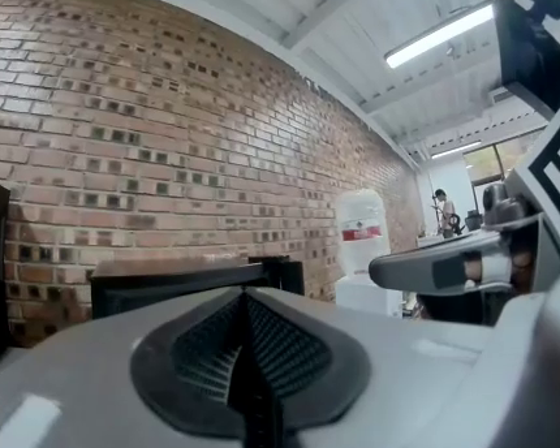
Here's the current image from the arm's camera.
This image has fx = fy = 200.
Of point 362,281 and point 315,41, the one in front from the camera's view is point 362,281.
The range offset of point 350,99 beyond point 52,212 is 1.82 m.
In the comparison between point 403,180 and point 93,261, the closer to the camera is point 93,261.
